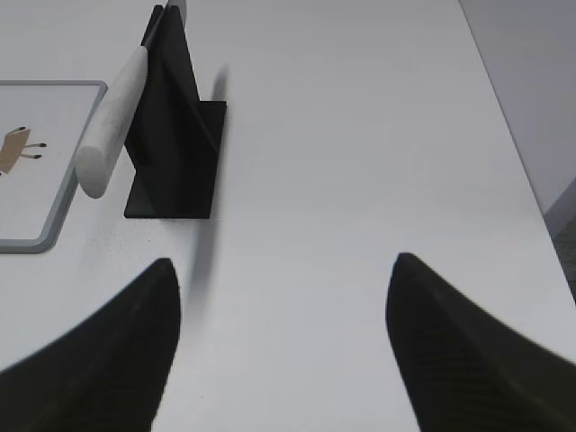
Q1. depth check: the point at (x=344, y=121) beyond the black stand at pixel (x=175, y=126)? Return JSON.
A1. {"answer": true}

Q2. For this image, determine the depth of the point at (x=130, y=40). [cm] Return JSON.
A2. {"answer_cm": 55.8}

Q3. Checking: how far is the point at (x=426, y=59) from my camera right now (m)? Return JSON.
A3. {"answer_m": 0.531}

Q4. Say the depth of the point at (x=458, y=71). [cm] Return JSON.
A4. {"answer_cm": 51.7}

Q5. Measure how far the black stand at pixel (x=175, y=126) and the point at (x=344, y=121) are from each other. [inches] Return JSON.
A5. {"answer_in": 7.1}

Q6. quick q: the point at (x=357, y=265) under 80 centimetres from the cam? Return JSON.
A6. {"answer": true}

